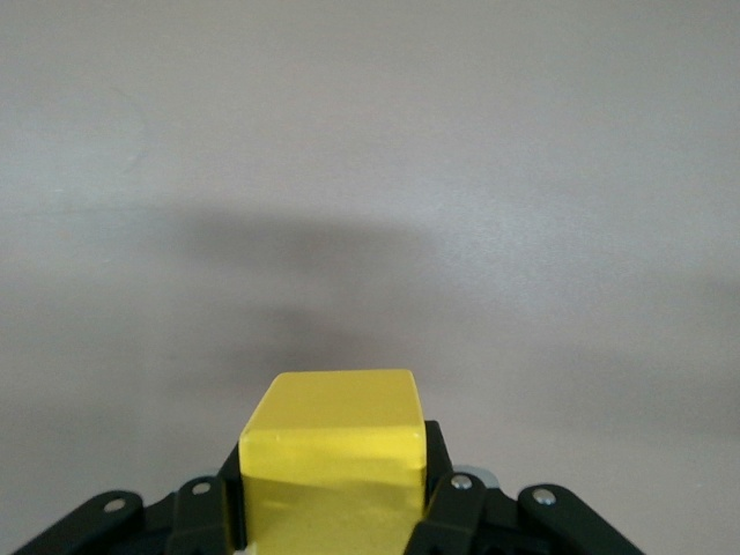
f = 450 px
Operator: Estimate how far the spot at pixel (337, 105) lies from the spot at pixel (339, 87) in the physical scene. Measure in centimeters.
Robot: 1.2 centimeters
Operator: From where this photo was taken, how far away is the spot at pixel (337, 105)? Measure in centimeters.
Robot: 29.3 centimeters
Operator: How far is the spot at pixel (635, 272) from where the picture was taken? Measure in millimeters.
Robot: 291 millimeters
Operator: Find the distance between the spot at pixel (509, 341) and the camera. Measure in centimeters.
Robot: 30.0 centimeters
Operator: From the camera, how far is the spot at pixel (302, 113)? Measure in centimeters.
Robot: 29.4 centimeters
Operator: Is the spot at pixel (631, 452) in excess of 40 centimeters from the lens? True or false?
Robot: false
